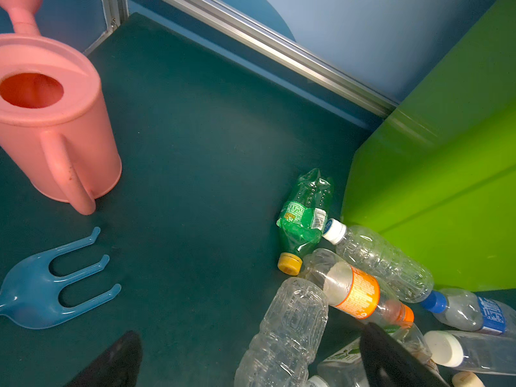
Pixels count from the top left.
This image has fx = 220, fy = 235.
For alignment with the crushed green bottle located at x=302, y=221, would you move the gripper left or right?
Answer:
Right
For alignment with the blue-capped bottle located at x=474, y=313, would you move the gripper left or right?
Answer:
Right
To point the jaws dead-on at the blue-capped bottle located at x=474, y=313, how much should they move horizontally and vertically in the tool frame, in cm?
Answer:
Right: 34.5 centimetres, then down: 18.1 centimetres
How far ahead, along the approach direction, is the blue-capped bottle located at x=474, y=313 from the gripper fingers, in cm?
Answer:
16.1 centimetres
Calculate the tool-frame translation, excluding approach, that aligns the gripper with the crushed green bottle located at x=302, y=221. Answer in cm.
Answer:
Right: 8.2 centimetres, then down: 6.1 centimetres
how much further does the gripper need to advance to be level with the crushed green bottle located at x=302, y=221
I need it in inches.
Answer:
8.2 inches
